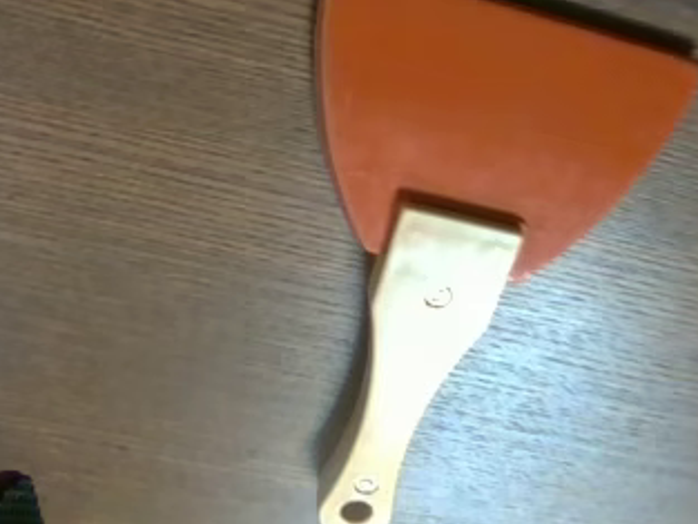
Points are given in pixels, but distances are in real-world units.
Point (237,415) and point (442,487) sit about 8 centimetres from each other.
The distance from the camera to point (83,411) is 24 centimetres.
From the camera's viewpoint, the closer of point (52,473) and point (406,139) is point (406,139).
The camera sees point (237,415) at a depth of 24 centimetres.
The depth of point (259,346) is 23 centimetres.
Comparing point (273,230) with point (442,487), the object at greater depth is point (442,487).
